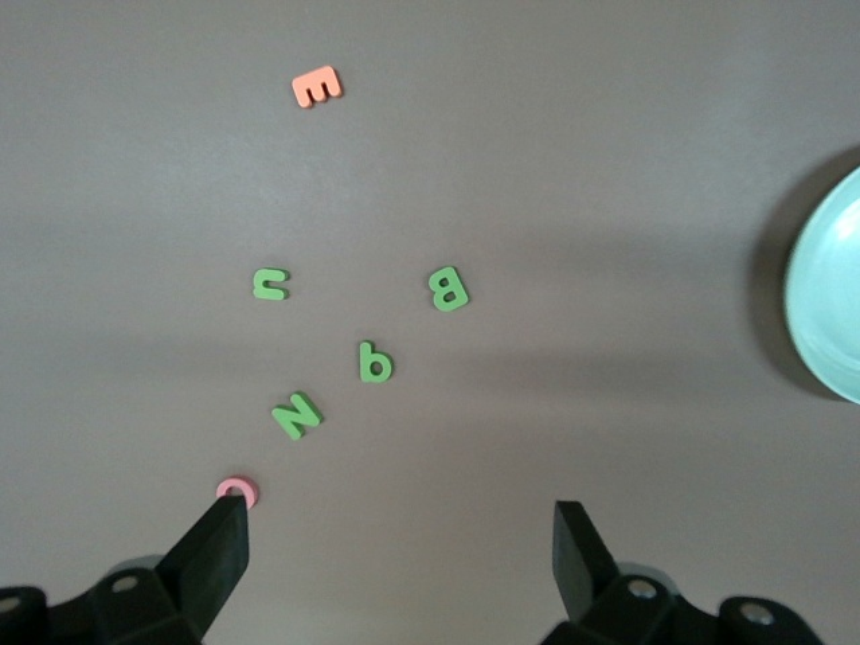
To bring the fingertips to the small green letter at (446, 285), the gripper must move 0.020 meters to the right, 0.074 meters up and 0.244 meters forward.
